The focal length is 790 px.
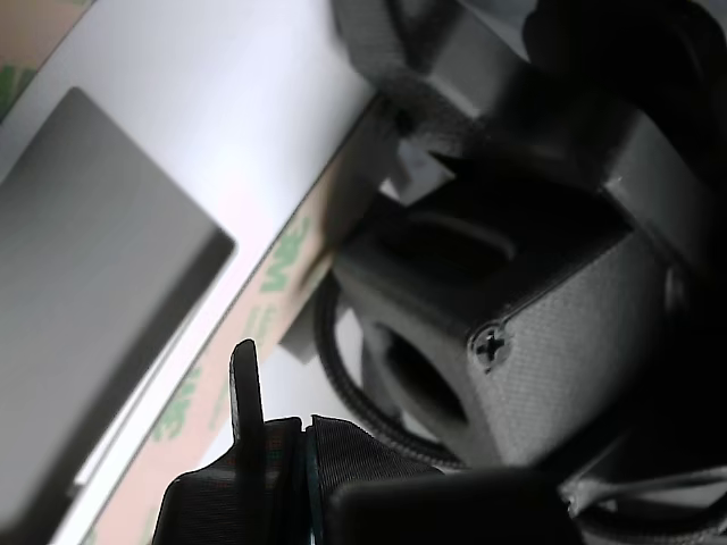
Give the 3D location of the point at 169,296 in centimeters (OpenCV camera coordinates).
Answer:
(-4.8, 0.2, 17.8)

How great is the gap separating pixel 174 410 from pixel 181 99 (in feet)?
0.29

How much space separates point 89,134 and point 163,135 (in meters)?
0.02

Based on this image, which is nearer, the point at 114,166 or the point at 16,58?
the point at 16,58

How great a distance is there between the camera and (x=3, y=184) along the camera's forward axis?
12.4 centimetres

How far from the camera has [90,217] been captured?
146 mm

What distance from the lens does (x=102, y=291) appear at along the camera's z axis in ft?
0.52

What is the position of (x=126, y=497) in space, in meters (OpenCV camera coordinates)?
(-0.068, 0.057, 0.198)

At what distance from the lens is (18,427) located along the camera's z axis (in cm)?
15.5

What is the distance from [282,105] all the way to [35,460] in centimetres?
10.3

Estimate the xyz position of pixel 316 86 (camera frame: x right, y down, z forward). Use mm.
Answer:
(-14, -50, 187)

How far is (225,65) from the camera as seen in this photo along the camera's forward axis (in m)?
0.16

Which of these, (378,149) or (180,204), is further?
(378,149)

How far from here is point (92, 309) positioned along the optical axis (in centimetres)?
15.9

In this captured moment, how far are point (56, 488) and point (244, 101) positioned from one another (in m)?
0.10

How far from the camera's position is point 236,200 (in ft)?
0.60

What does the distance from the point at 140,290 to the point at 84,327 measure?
16 mm

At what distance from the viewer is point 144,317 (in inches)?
6.86

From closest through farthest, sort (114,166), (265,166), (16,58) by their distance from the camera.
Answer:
(16,58), (114,166), (265,166)

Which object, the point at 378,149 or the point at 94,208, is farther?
the point at 378,149

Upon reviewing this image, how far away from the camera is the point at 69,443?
0.17m

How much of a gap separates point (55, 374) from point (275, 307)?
2.88 inches

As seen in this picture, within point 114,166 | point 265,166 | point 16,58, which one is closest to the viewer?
point 16,58
